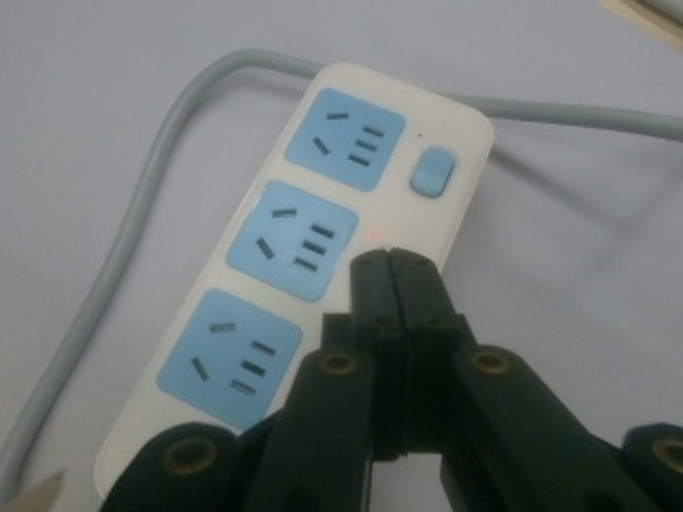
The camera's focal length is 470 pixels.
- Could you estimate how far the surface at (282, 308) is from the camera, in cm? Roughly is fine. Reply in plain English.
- I'd say 15 centimeters.
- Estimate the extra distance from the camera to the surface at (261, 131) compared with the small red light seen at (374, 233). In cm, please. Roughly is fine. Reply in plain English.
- 5 centimeters farther.
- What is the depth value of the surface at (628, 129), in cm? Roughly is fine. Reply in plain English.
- The camera is 16 centimeters from the surface at (628, 129).
